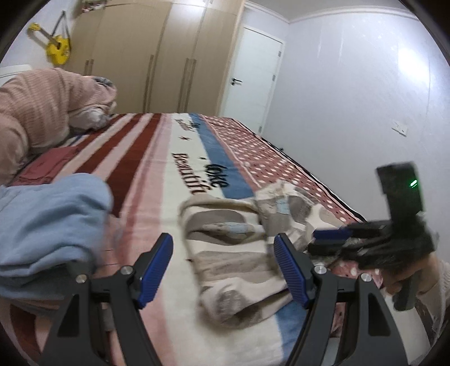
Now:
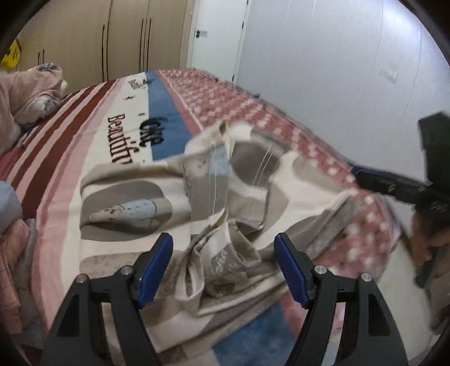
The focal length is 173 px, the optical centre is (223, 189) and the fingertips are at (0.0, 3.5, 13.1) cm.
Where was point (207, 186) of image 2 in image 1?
[278, 219]
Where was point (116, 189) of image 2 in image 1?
[216, 213]
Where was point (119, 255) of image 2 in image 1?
[222, 252]
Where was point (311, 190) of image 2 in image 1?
[329, 227]
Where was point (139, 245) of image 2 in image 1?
[233, 249]
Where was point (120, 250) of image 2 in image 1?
[222, 250]
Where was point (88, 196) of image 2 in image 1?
[195, 213]
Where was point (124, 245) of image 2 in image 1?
[224, 247]
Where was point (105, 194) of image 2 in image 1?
[208, 214]
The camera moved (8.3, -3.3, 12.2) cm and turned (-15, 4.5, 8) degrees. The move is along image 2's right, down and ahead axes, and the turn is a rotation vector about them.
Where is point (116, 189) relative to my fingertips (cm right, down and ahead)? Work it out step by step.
In image 1: (216, 213)
Lens distortion: too large to triangulate
Estimated depth ≈ 15.9 cm
Right of the camera ≈ -11.4 cm
Down from the camera ≈ 0.0 cm
From the fingertips = (right, down, depth) - fingertips = (-11.4, 0.0, 15.9) - (0.0, 3.5, 13.1) = (-11.4, -3.5, 2.8) cm
Between the fingers? no
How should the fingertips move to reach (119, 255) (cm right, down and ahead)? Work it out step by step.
In image 1: (222, 252)
Lens distortion: too large to triangulate
Estimated depth ≈ 12.7 cm
Right of the camera ≈ -9.5 cm
Down from the camera ≈ 5.9 cm
From the fingertips = (right, down, depth) - fingertips = (-9.5, 5.9, 12.7) - (0.0, 3.5, 13.1) = (-9.5, 2.4, -0.4) cm
Between the fingers? no
